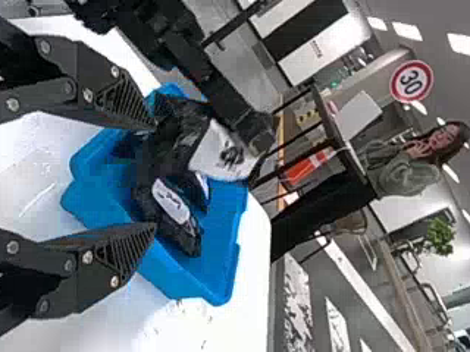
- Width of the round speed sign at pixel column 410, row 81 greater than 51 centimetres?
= no
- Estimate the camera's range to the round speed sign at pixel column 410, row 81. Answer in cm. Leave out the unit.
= 327.7
